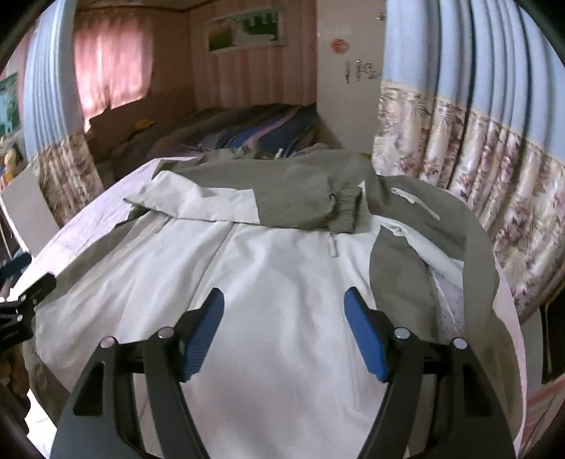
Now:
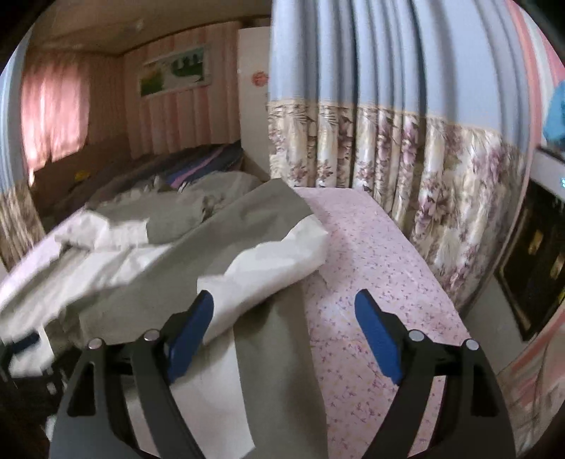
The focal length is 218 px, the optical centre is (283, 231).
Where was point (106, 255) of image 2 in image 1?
[196, 227]
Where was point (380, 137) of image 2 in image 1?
[486, 148]
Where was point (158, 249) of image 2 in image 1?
[273, 233]
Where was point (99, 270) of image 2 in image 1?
[192, 249]
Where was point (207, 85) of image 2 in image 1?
[282, 45]
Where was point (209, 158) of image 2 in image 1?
[283, 119]
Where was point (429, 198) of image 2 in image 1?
[514, 220]
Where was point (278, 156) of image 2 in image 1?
[385, 139]
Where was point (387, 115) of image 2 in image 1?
[495, 128]
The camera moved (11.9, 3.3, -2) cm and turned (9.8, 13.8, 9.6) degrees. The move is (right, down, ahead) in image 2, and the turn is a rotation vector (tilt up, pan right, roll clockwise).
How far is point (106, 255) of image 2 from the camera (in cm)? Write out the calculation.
Same point in image 1: (196, 227)
Lens distortion: too large to triangulate
Depth by eye ≈ 29.5 cm
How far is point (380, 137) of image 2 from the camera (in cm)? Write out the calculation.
Same point in image 1: (486, 148)
Lens distortion: too large to triangulate
Depth by eye ≈ 49.1 cm
